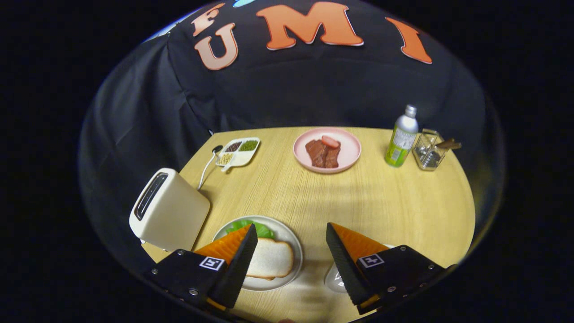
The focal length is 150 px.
* **the surface at (266,101) depth estimate (centimetres):** 61.2
* **viewer distance to the surface at (222,128) (centimetres):** 93.6
* **camera range gap the surface at (258,211) over the surface at (332,261) (centimetres):** 12.0
* **closer to viewer the surface at (292,207) vs the surface at (384,223):** surface at (384,223)
* **depth of the surface at (219,207) (centimetres):** 35.8
